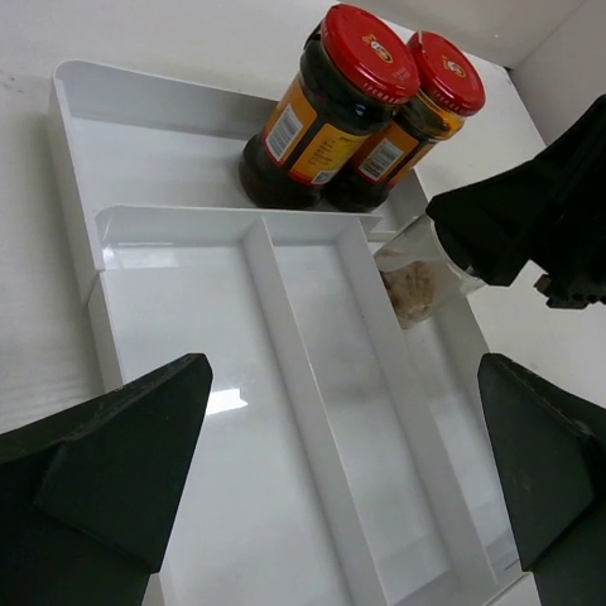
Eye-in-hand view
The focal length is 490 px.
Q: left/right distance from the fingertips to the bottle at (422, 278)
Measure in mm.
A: 48 millimeters right.
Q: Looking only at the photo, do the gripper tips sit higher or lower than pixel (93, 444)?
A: Higher.
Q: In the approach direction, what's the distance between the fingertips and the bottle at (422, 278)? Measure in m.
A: Around 0.148 meters.
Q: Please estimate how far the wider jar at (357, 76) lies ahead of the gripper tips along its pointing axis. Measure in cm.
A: Around 18.2 centimeters.
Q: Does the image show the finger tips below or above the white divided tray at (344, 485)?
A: Above.
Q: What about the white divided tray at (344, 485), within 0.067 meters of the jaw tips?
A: No.
